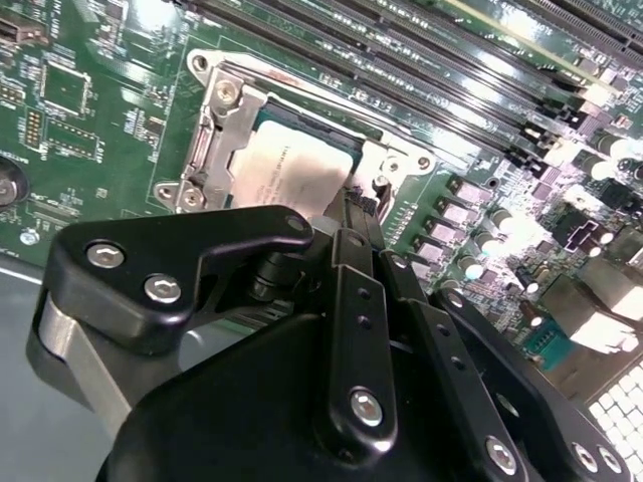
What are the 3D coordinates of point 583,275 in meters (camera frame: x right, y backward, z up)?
(0.124, -0.185, -0.018)

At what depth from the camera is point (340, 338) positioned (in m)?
0.077

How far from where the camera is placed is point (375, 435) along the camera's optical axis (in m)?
0.062

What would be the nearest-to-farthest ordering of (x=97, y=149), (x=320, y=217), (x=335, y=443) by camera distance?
(x=335, y=443) → (x=320, y=217) → (x=97, y=149)

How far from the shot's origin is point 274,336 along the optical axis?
3.16 inches

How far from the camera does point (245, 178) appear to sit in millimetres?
159

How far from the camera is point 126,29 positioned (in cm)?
14.0

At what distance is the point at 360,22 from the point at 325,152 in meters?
0.046

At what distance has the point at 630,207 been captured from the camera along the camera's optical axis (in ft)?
0.513

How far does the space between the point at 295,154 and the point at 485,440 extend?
11.4 centimetres

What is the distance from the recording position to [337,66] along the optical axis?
0.143 metres

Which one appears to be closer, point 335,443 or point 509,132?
point 335,443

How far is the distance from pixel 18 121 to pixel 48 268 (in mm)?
121

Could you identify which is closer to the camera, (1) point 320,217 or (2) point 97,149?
(1) point 320,217

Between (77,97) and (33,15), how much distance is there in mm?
28

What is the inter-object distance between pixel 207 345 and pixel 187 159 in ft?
0.323

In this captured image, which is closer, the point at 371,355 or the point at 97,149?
the point at 371,355

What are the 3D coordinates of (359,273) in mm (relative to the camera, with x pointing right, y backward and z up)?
(10, -103, -9)

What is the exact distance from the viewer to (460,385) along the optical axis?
79 mm

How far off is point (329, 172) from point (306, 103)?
27 millimetres

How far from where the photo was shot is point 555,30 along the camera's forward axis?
139 millimetres

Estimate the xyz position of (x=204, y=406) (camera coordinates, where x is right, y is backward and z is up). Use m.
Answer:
(-0.018, -0.061, -0.026)

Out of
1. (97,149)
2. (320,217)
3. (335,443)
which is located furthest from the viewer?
(97,149)
